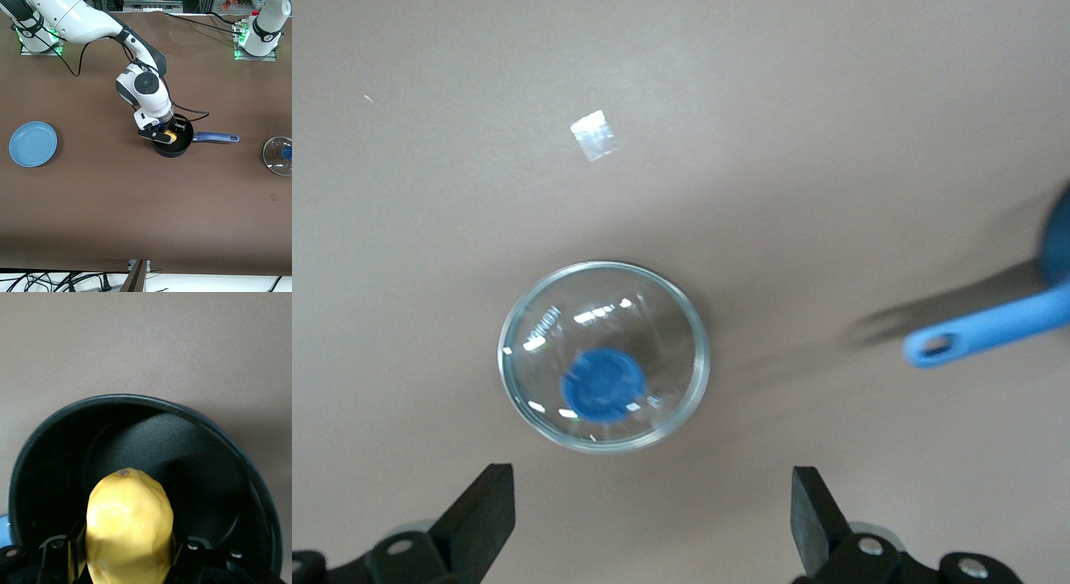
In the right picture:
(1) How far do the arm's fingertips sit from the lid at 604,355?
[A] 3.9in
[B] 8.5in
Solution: B
